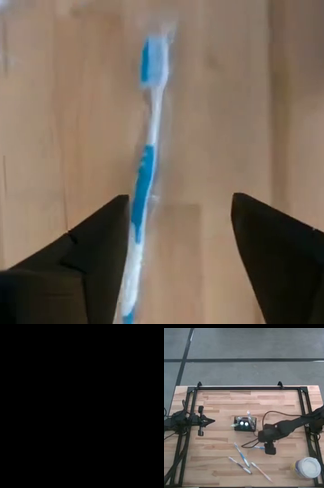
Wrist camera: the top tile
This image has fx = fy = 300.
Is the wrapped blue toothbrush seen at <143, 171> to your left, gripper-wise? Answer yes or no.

yes

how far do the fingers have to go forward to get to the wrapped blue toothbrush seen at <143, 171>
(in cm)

approx. 7.8 centimeters

